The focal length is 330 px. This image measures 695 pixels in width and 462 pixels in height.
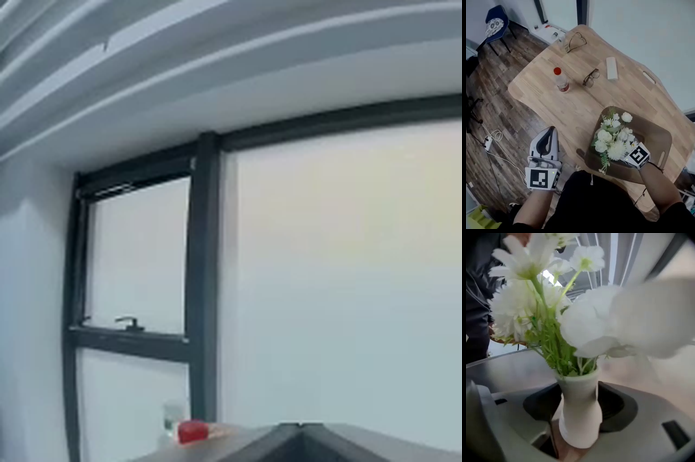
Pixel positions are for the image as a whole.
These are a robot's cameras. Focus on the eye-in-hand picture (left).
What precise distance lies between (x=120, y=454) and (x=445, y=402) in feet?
4.902

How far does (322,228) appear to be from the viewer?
1112mm

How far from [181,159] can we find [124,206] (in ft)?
1.336

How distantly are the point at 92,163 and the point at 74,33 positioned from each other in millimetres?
741

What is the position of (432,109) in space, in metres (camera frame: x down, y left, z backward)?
(-0.423, -0.651, -0.939)

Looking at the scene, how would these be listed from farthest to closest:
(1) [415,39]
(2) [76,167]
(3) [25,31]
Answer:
(2) [76,167], (3) [25,31], (1) [415,39]

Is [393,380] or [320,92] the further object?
[320,92]

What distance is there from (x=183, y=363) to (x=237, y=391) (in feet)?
0.851

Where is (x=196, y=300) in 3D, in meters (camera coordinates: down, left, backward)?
(0.262, 0.136, -1.238)

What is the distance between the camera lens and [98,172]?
172.9 centimetres

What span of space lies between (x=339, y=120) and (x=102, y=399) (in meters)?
1.668

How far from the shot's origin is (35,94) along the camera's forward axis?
4.764 ft

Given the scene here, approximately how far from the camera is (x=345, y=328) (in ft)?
3.287

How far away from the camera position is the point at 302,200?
1170 mm

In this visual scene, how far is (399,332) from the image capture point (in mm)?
909

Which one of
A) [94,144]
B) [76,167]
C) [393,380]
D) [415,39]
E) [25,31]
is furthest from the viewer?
[76,167]

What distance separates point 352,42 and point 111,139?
1.053 metres

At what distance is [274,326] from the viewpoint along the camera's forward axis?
113.6 cm

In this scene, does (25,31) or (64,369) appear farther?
(64,369)

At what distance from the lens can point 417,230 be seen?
0.942 metres

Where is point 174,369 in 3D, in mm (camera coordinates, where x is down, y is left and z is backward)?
(572, 248, -1304)

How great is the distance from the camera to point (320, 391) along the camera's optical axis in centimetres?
100.4

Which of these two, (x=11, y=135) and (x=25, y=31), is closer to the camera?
(x=25, y=31)
